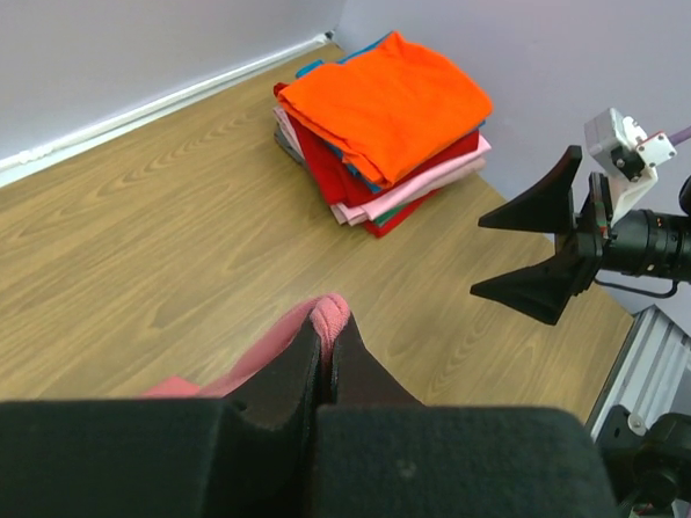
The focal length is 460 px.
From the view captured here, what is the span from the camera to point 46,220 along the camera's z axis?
1.669ft

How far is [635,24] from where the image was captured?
55.7 centimetres

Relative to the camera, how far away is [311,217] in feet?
2.042

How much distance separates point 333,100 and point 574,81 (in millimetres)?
352

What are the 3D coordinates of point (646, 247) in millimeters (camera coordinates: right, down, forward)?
(246, -10, 365)

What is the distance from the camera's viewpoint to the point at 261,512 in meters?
0.054

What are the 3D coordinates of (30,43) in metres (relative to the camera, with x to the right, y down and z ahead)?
(-0.316, -0.217, 0.456)

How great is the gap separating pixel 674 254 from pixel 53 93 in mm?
645

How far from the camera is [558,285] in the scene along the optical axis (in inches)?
14.87

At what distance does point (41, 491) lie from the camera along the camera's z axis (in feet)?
0.100

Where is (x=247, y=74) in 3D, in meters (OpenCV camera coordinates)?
(-0.155, -0.291, 0.718)

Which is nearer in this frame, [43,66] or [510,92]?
[43,66]

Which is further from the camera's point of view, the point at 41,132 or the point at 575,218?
the point at 41,132

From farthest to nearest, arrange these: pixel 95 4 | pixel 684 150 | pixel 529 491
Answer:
1. pixel 684 150
2. pixel 95 4
3. pixel 529 491

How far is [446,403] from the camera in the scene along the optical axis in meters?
0.555

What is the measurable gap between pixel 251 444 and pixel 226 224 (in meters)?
0.554

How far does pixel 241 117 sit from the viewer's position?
0.669m

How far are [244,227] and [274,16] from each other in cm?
35.1

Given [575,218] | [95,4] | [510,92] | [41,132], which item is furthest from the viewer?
[510,92]

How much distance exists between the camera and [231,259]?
557 millimetres

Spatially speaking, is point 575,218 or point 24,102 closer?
point 575,218

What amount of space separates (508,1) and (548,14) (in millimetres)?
62

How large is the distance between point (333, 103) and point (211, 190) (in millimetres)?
193
